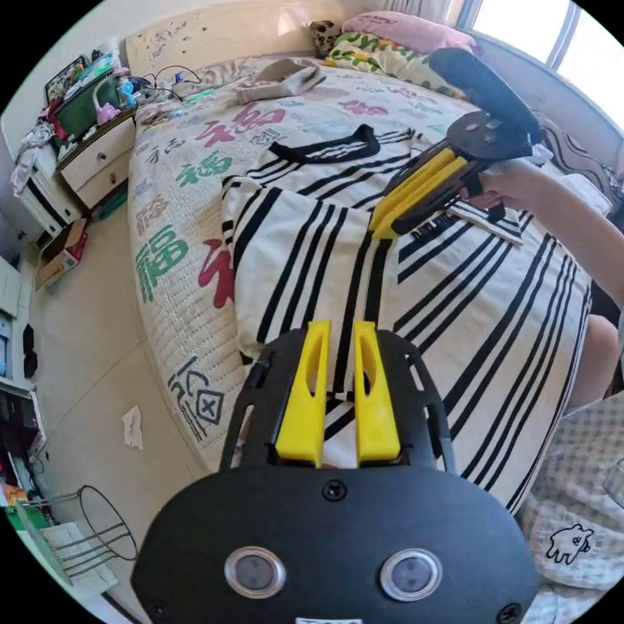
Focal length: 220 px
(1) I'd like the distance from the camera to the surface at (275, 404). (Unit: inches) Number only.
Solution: 3.0
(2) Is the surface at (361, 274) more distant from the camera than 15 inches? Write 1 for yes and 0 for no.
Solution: 0
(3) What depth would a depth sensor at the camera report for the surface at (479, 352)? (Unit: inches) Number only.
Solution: 7.8
